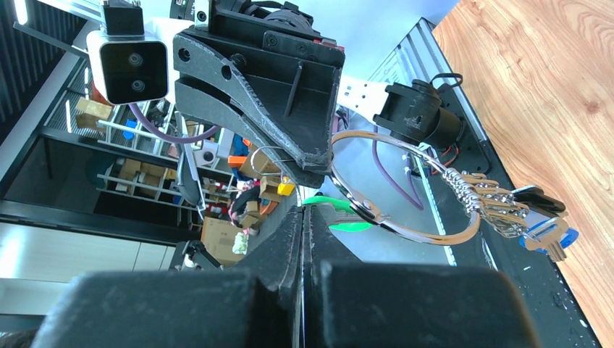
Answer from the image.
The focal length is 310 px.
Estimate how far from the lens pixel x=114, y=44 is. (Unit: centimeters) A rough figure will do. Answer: 19 centimeters
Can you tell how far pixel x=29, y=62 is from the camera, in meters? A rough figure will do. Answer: 3.50 meters
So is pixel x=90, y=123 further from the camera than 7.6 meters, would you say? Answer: no
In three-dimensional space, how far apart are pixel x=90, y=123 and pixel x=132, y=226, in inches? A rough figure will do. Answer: 55 inches
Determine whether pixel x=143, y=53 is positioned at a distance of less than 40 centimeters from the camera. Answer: yes
